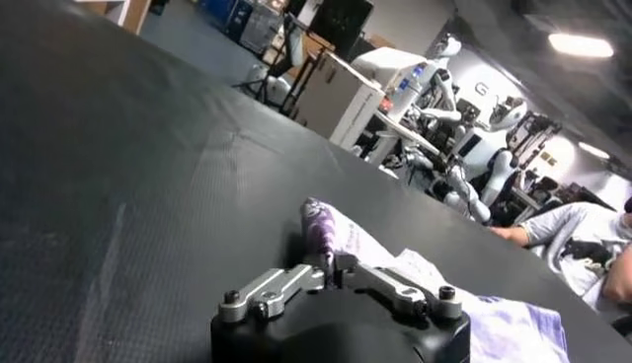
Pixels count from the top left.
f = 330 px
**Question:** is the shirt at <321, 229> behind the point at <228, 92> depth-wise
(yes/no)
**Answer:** no

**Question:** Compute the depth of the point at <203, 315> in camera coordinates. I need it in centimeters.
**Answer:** It's about 18.4 cm away.

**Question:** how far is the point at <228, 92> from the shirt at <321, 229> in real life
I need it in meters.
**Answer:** They're about 0.358 m apart.

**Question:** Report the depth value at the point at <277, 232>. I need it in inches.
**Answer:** It's 11.1 in away.

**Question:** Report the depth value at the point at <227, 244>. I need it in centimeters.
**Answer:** 24.0 cm, roughly.

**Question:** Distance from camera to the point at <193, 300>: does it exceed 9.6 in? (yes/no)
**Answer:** no

